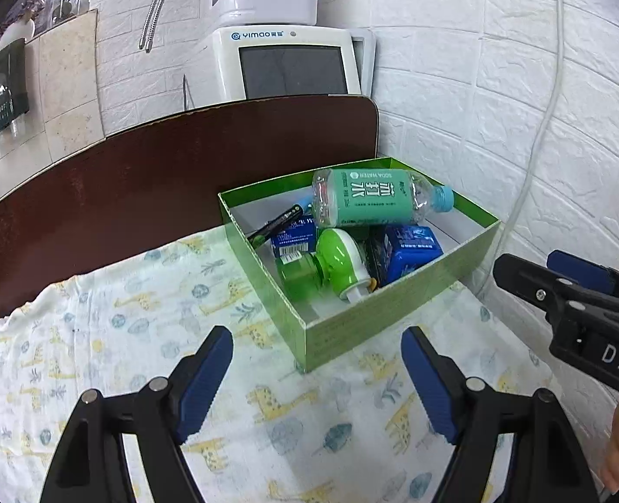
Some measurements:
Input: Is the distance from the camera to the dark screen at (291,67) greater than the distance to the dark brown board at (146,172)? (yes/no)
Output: yes
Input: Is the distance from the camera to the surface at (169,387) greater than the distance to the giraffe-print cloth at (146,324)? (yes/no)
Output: no
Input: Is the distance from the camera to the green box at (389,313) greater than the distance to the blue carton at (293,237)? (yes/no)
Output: no
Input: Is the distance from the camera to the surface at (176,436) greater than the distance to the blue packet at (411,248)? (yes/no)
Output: no
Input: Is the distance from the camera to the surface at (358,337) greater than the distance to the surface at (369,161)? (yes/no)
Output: no
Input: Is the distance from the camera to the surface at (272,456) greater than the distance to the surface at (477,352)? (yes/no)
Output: no
